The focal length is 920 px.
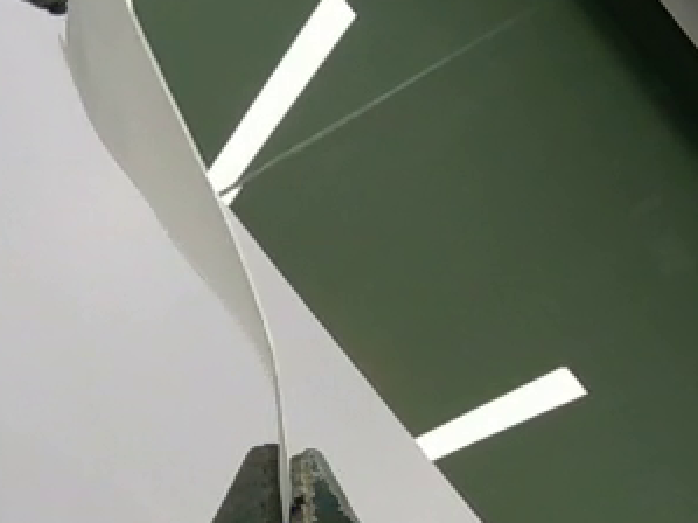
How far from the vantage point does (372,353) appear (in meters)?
1.087

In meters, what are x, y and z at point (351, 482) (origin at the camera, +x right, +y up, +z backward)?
(0.002, -0.210, -0.855)

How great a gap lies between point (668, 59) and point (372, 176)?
634 mm

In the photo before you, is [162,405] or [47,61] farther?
[47,61]

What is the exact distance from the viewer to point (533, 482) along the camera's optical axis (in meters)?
1.117

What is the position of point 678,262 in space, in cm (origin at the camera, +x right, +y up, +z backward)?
(48.3, -0.5, -138.0)

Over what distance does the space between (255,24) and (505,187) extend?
1.311ft

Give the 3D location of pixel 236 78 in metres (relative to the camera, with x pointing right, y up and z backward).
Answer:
(-0.141, 0.226, -1.164)

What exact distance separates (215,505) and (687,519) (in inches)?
27.93

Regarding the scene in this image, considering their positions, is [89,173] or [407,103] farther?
[407,103]

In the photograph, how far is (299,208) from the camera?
1.123m

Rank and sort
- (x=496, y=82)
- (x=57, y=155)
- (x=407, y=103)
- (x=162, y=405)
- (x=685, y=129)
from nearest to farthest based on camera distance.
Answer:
(x=162, y=405), (x=57, y=155), (x=407, y=103), (x=496, y=82), (x=685, y=129)

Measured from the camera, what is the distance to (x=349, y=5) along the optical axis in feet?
4.262

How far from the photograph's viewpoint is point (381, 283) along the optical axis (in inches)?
44.66

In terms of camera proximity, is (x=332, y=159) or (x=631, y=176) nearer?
(x=332, y=159)

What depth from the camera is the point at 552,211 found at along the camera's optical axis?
1.311m

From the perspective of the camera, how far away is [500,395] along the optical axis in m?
1.146

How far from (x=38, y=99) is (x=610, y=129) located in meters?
0.884

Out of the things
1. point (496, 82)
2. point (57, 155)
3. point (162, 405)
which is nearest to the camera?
point (162, 405)

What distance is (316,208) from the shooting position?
1135 millimetres

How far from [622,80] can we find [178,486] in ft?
3.362

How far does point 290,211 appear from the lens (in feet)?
3.667

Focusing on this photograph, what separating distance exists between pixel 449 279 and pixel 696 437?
42.0 cm
